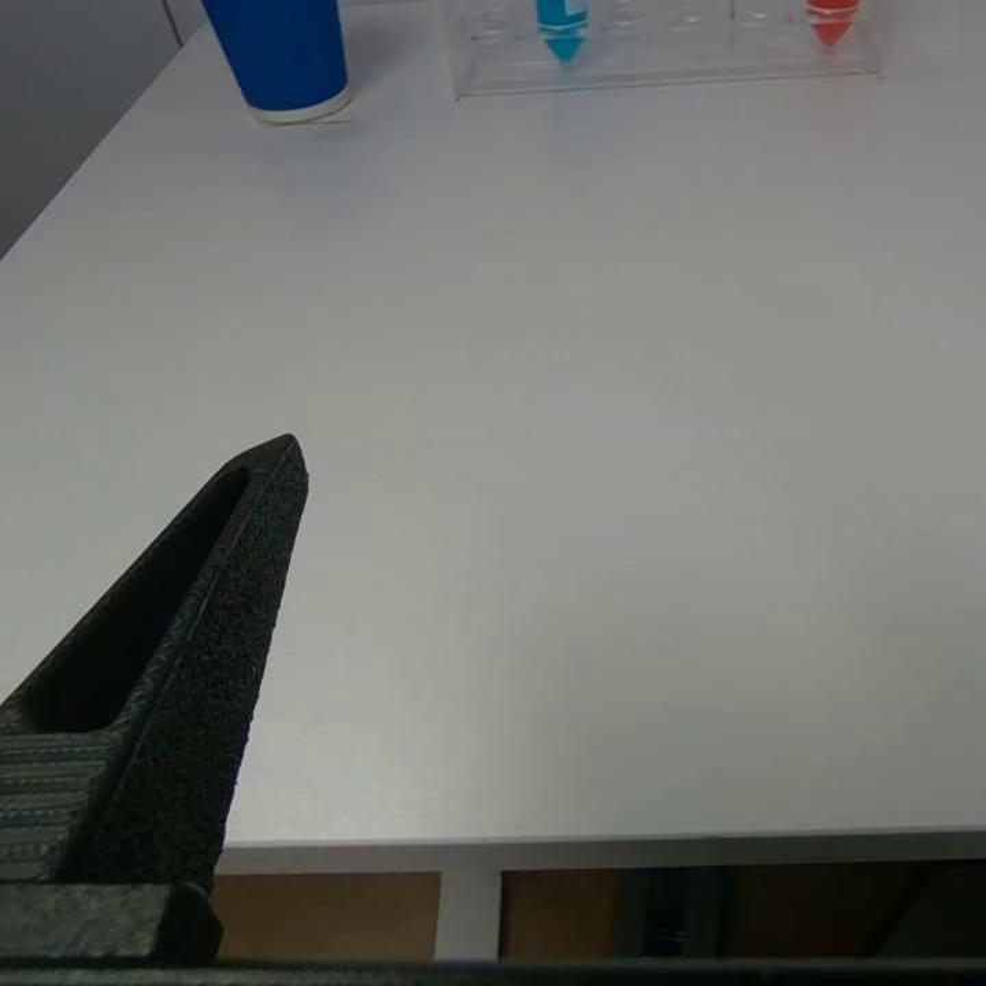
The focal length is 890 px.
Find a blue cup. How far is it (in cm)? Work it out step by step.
Position in the image: (284, 91)
Opposite edges: (228, 61), (345, 61)
Size in the image = 345 − 228 = 117 px
Physical size ≈ 6.2 cm
Depth = focal length × physical size ÷ size in the image = 890 × 6.2 ÷ 117 = 47.2 cm
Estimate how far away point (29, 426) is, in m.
0.32
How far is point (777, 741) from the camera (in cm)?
21.8
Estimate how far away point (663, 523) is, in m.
0.27
